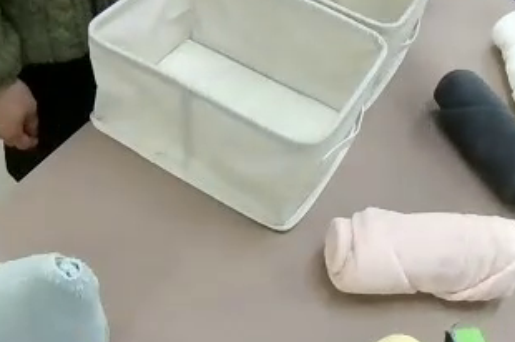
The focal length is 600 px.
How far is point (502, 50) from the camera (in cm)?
88.4
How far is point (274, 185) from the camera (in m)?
0.605
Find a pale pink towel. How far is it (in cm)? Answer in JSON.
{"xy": [452, 256], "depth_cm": 57.6}
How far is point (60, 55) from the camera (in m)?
0.705
